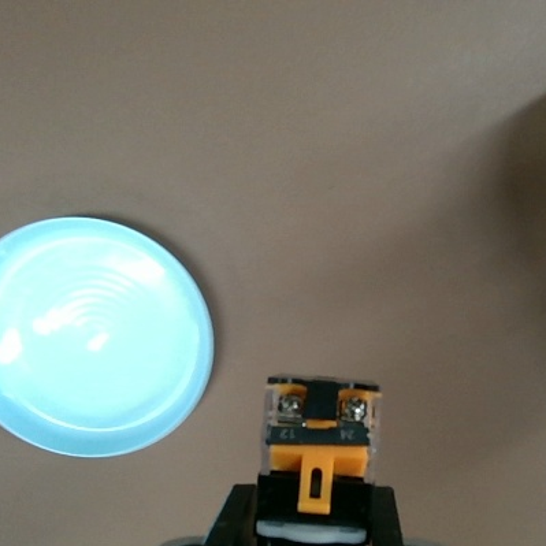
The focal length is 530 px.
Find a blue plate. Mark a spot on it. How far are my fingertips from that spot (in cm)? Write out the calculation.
Where the fingertips would meet: at (310, 534), depth: about 16.4 cm
Blue plate: at (85, 341), depth: about 40.9 cm
Forward = object depth - fingertip depth = 40.9 - 16.4 = 24.5 cm
Right of the fingertips: about -18.9 cm
Down from the fingertips: about -5.7 cm
Distance = sqrt(forward^2 + right^2 + down^2) = sqrt(24.5^2 + (-18.9)^2 + (-5.7)^2) = 31.5 cm
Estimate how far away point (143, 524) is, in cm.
45.3
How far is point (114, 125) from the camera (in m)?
0.385
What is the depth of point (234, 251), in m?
0.414
